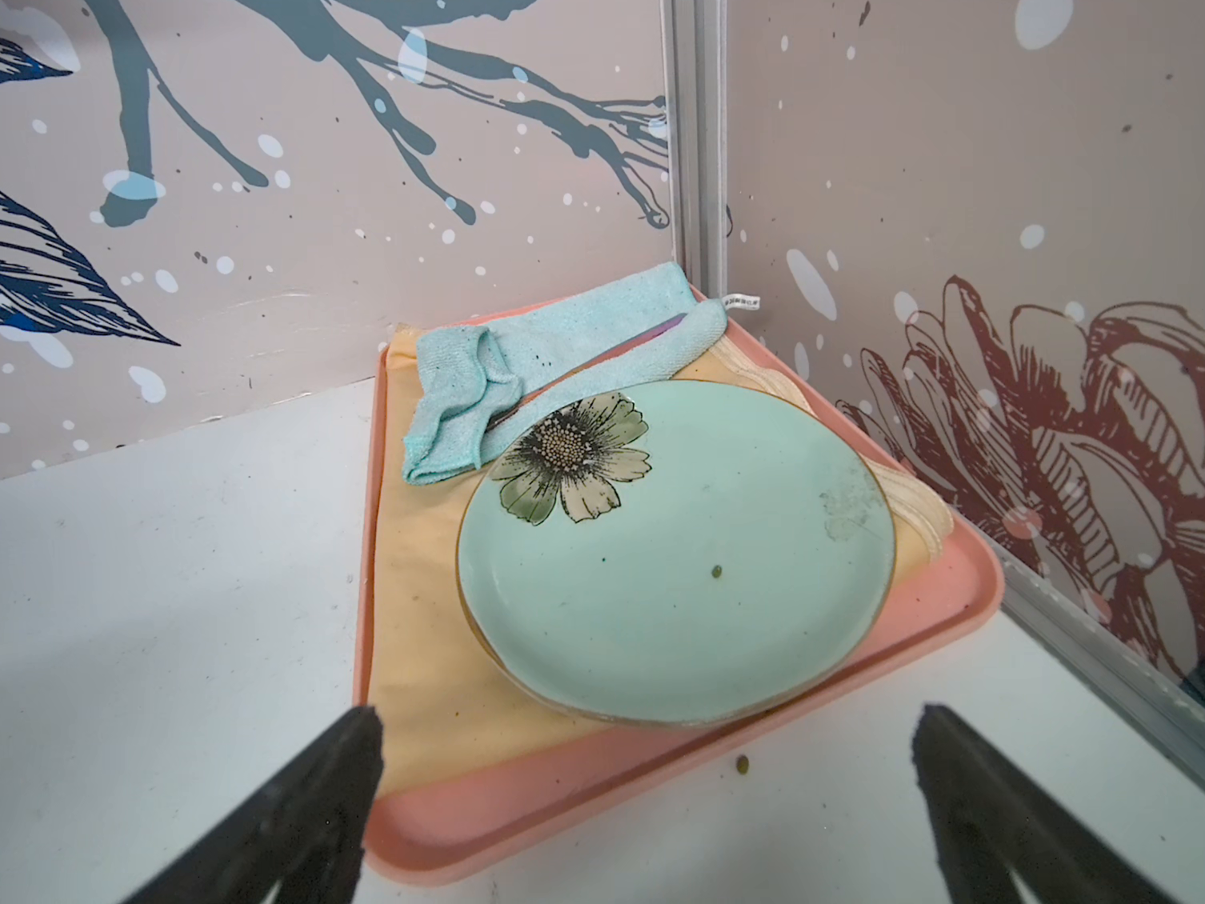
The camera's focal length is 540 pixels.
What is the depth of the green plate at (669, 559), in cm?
24.5
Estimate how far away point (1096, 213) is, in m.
0.224
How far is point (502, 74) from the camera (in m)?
0.409
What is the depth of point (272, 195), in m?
0.389
